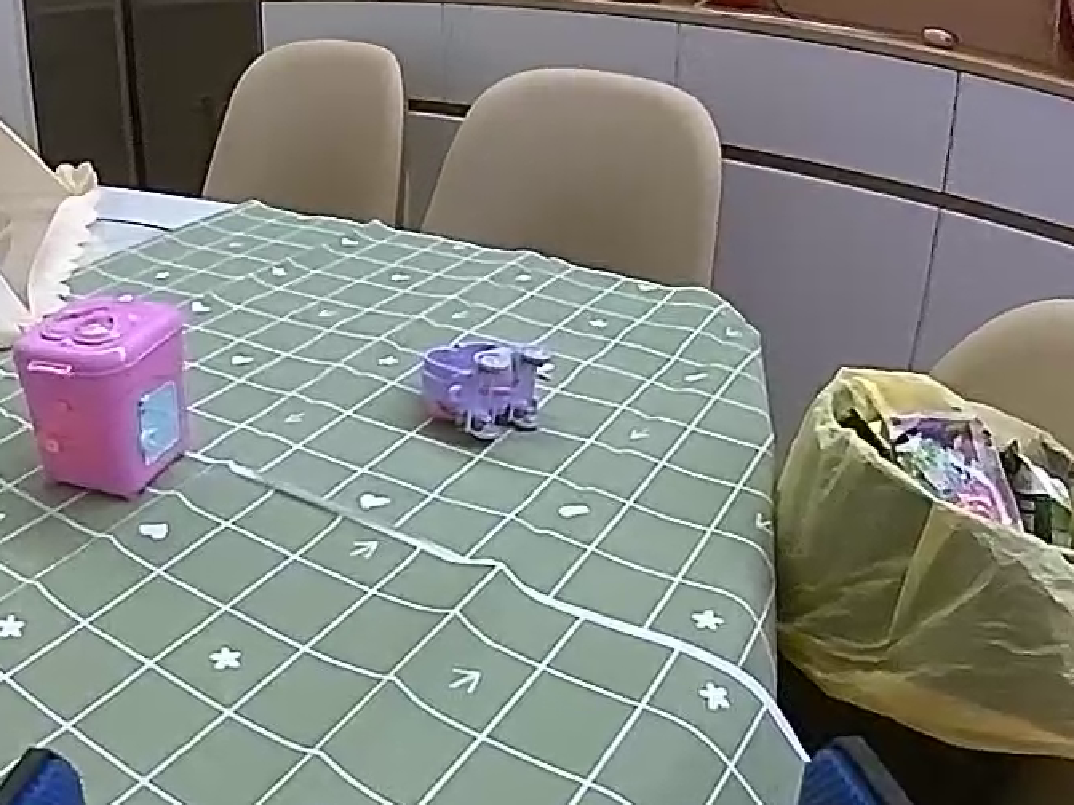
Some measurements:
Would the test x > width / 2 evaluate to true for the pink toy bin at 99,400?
No.
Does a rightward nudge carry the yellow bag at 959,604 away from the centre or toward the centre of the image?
Away from the centre.
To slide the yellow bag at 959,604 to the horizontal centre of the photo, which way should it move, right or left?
Left.
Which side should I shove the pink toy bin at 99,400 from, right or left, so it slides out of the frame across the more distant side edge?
Left.
